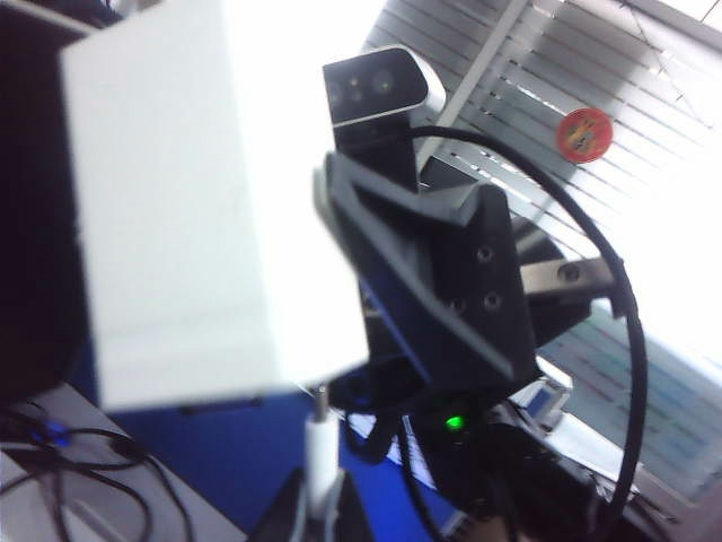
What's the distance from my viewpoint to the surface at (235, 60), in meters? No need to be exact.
0.08 meters

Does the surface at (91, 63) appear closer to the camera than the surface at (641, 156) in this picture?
yes

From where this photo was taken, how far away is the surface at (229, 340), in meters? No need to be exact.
0.08 meters

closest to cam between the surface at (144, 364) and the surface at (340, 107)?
the surface at (144, 364)

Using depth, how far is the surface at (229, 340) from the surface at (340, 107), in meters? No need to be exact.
0.14 meters

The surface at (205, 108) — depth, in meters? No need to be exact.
0.08 meters

